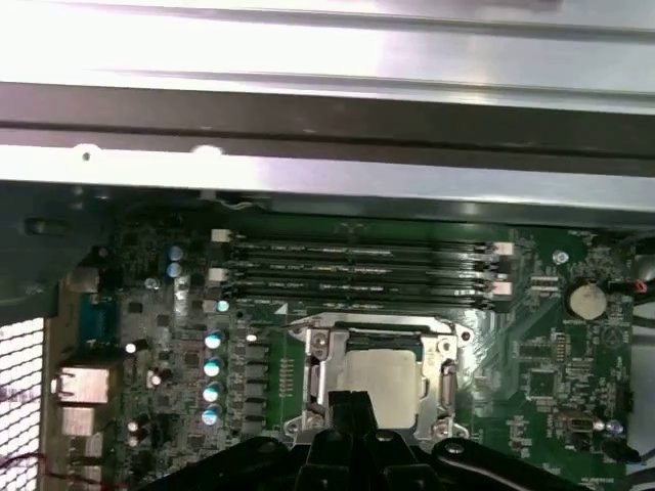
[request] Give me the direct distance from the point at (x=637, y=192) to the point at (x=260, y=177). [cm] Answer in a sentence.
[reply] As the crow flies, the point at (x=637, y=192) to the point at (x=260, y=177) is 7.2 cm.
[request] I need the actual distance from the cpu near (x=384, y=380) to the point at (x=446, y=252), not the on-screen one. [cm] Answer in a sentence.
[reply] The 3D distance between the cpu near (x=384, y=380) and the point at (x=446, y=252) comes to 7.8 cm.
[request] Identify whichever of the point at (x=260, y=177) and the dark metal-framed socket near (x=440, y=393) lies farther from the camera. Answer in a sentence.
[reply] In this photo, of the point at (x=260, y=177) and the dark metal-framed socket near (x=440, y=393), the more distant one is the dark metal-framed socket near (x=440, y=393).
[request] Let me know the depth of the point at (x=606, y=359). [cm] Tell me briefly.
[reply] The point at (x=606, y=359) sits 22.8 cm from the camera.
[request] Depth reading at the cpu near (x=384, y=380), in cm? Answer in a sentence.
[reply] The distance from the camera to the cpu near (x=384, y=380) is 21.8 cm.
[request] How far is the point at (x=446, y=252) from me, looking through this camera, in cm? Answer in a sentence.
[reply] Looking through the camera, the point at (x=446, y=252) is about 22.5 cm away.
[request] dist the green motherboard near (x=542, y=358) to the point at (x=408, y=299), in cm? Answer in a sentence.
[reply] A string stretched from the green motherboard near (x=542, y=358) to the point at (x=408, y=299) would measure 8.4 cm.
